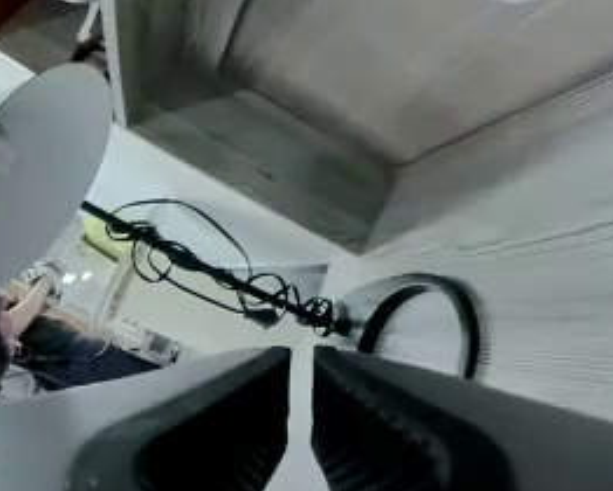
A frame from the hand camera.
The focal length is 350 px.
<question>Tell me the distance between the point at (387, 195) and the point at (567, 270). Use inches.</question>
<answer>11.3</answer>
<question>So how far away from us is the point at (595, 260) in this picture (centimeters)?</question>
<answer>19.1</answer>
